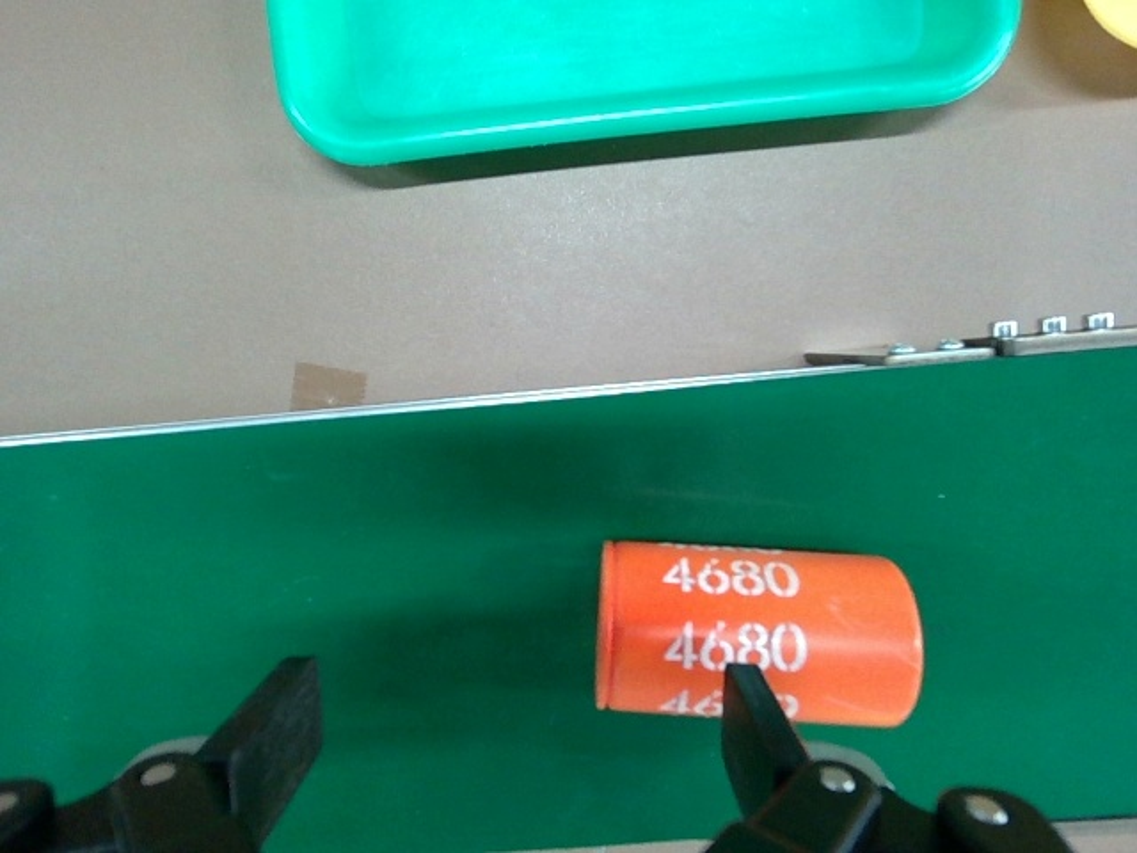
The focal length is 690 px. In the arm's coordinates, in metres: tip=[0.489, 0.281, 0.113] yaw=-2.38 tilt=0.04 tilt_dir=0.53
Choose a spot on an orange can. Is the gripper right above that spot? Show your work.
Orange can: at (761, 631)
Where the gripper would land: (542, 607)
Gap right in the picture ≈ 0.059 m
Gap up in the picture ≈ 0.004 m
Picture right, in the arm's axes = (cos(yaw), sin(yaw)) = (cos(-2.38), sin(-2.38)) = (-0.724, -0.690)
Picture up, in the arm's axes = (-sin(yaw), cos(yaw)) = (0.690, -0.724)
Move = gap right * picture right + gap up * picture up = 0.059 * (-0.724, -0.690) + 0.004 * (0.690, -0.724) = (-0.040, -0.044) m
New position = tip + move = (0.489, 0.281) + (-0.040, -0.044) = (0.449, 0.237) m
Distance to move = sqrt((-0.040)^2 + (-0.044)^2) = 0.059 m
Lined up (within 0.02 m)? 0.059 >= 0.02, so no
